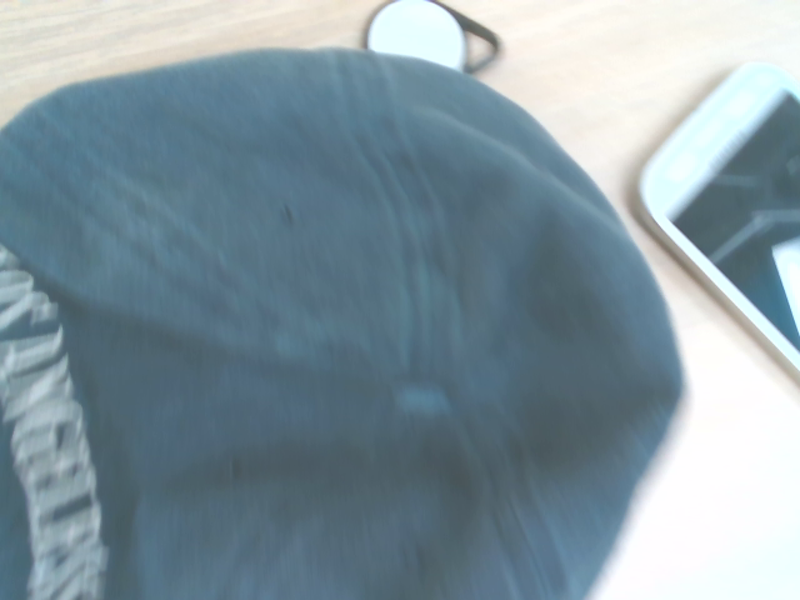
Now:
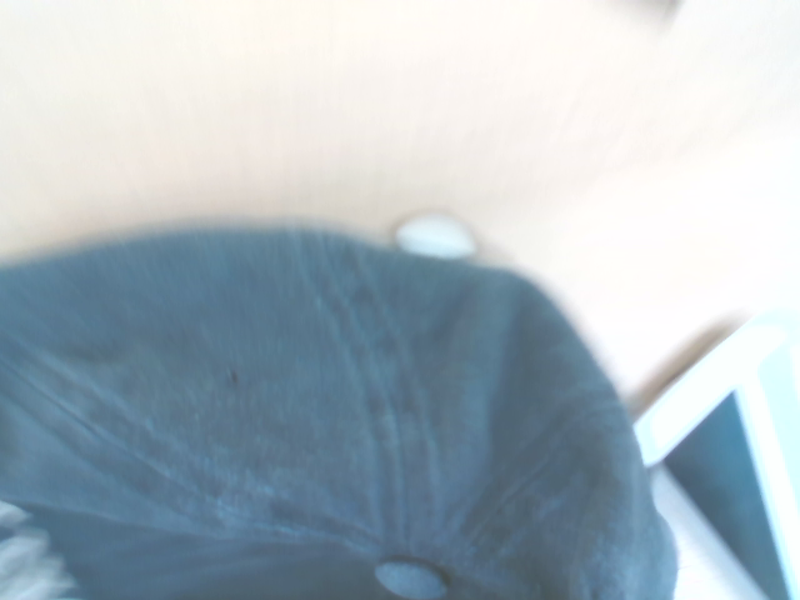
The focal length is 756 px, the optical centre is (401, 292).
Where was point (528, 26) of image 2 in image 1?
out of view
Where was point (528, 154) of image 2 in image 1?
out of view
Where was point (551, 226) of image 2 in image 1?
[547, 21]
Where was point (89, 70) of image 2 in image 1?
out of view
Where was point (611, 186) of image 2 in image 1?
out of view
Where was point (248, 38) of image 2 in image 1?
out of view
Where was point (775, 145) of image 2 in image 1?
out of view
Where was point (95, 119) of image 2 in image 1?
out of view
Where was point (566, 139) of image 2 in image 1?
out of view
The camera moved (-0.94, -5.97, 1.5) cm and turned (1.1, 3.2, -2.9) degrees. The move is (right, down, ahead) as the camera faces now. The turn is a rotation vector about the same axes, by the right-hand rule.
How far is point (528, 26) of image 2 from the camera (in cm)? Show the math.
Match in image 1: out of view, so can't triangulate
Depth by eye ≈ 22.8 cm
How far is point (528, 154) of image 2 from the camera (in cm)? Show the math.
Match in image 1: out of view, so can't triangulate
Depth by eye ≈ 23.2 cm
